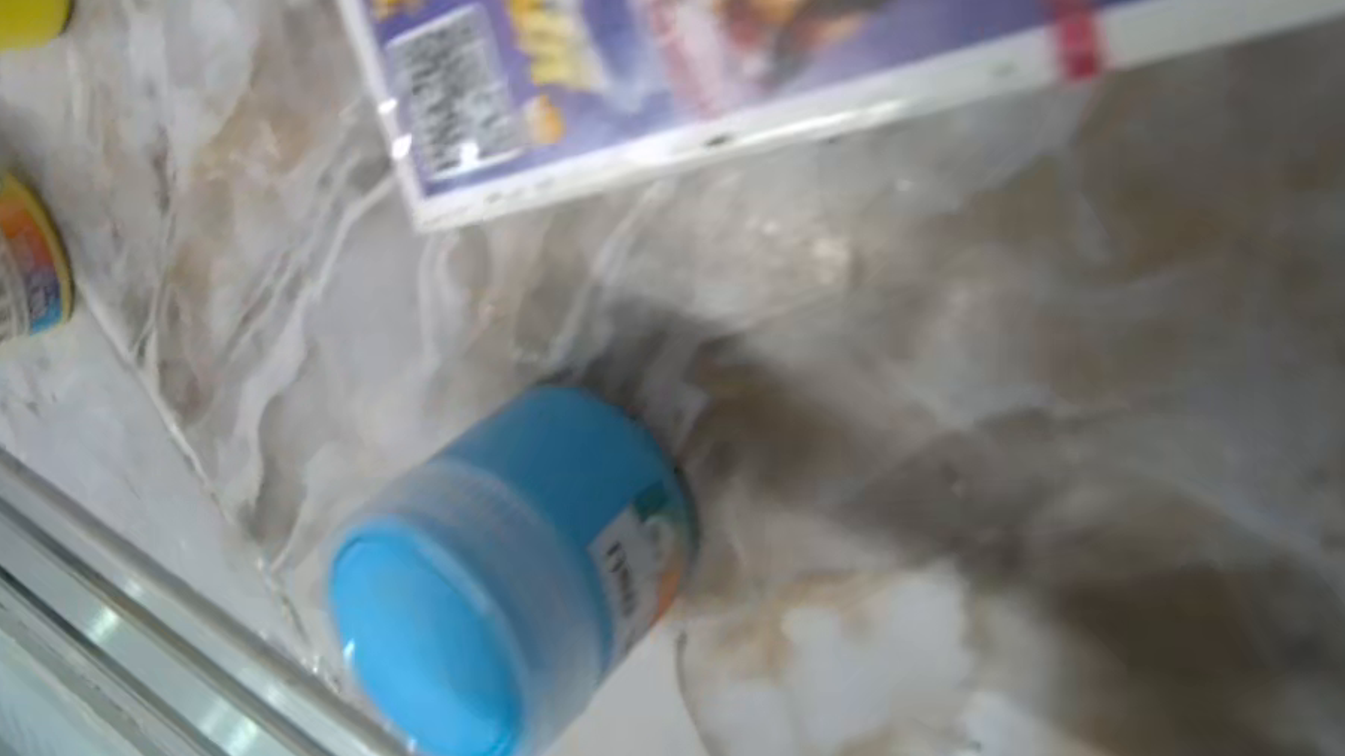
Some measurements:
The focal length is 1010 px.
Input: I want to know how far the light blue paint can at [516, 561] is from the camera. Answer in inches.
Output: 4.3
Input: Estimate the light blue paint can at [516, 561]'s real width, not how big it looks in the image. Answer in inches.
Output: 1.2
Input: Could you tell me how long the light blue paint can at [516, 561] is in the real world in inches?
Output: 1.7
